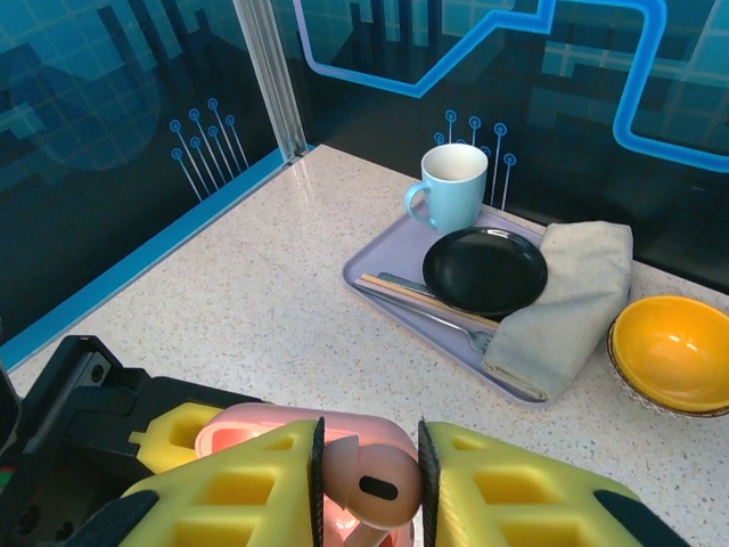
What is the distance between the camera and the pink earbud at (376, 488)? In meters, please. 0.088 m
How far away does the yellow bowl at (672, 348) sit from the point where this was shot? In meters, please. 0.427 m
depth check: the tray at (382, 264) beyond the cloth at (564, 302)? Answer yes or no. yes
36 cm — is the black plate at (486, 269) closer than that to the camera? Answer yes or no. no
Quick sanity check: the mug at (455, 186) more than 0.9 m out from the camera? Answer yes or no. no
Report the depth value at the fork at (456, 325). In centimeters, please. 52.0 cm
